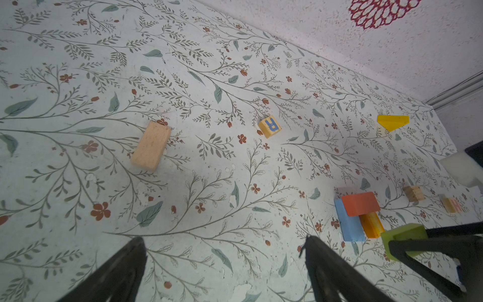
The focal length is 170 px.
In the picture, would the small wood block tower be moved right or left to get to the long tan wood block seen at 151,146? left
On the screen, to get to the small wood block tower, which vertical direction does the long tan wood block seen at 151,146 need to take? down
